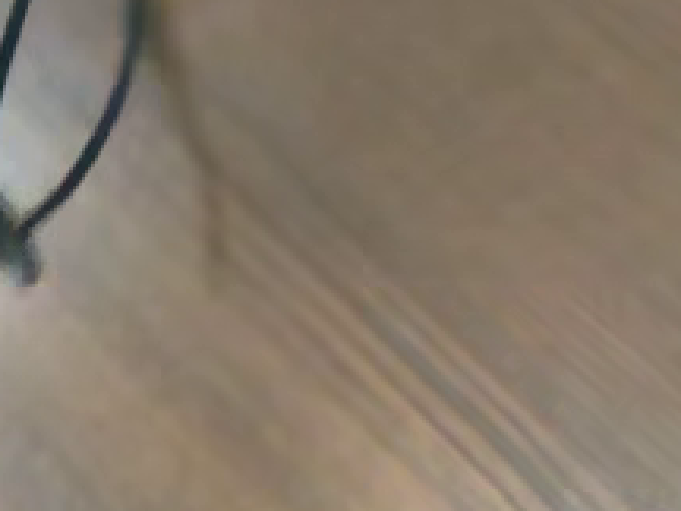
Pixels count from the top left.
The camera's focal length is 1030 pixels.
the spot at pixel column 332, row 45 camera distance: 38 cm
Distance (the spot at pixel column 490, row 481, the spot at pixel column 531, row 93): 14 cm
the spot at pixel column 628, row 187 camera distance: 35 cm
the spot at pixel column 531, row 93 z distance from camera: 36 cm
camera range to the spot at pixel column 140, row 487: 40 cm
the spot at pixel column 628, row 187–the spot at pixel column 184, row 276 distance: 17 cm
